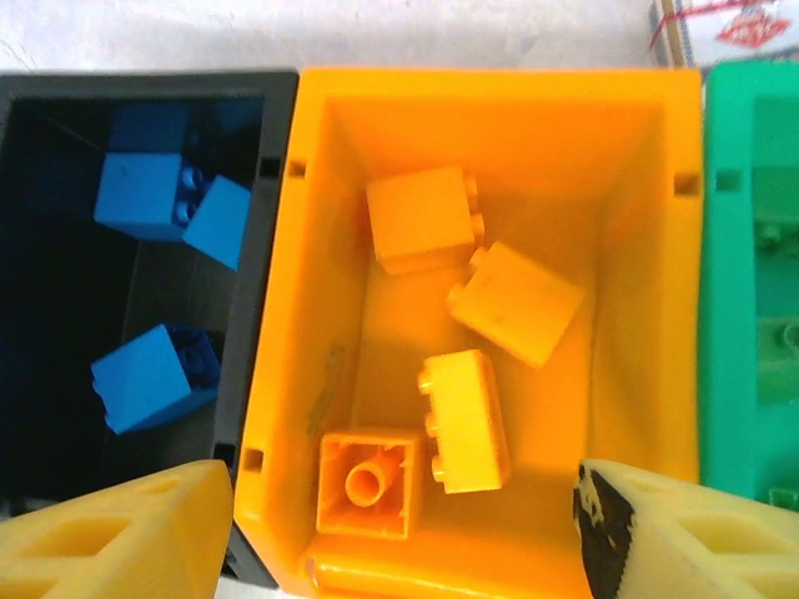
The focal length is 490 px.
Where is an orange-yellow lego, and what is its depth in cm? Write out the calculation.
Location: (465, 421)
Edge pixels: (452, 353), (474, 491)
Span in pixels = sqrt((474 - 452)^2 + (491 - 353)^2) = 140 px
Actual span: about 4.9 cm
Distance = focal length * actual span / span in pixels = 490 * 4.9 / 140 = 17.1 cm
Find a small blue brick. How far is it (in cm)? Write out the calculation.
Location: (154, 379)
Edge pixels: (138, 337), (173, 417)
Span in pixels = sqrt((173 - 138)^2 + (417 - 337)^2) = 87 px
Actual span: about 3.8 cm
Distance = focal length * actual span / span in pixels = 490 * 3.8 / 87 = 21.4 cm
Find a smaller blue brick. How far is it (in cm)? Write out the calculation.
Location: (151, 192)
Edge pixels: (99, 183), (196, 204)
Span in pixels = sqrt((196 - 99)^2 + (204 - 183)^2) = 99 px
Actual span: about 4.5 cm
Distance = focal length * actual span / span in pixels = 490 * 4.5 / 99 = 22.3 cm
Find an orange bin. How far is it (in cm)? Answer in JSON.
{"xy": [583, 161], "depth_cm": 17.5}
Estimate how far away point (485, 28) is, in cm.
23.3
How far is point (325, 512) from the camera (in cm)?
16.7
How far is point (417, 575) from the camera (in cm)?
16.0
